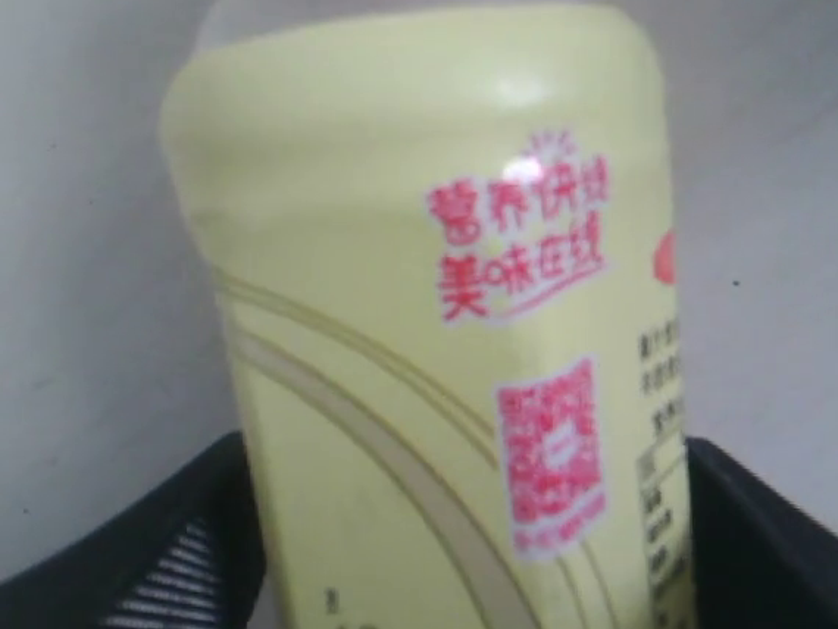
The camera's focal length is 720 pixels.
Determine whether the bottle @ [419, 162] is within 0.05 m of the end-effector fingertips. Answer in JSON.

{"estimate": false}

